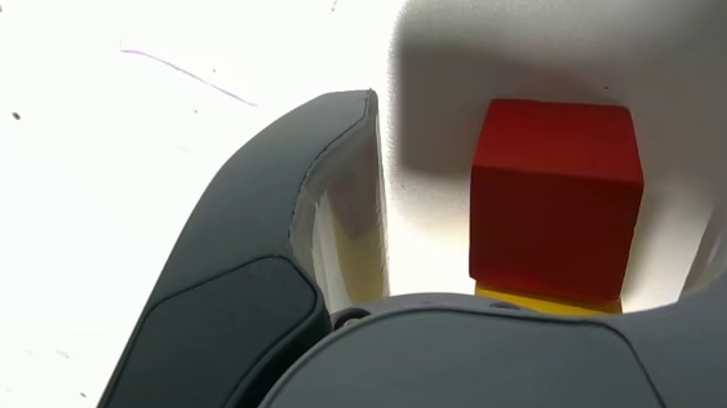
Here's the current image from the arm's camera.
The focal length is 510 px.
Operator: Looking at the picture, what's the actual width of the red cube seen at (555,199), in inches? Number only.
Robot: 1.6
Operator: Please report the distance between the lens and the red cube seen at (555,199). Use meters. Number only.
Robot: 0.124
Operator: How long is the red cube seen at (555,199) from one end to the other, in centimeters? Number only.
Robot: 5.7
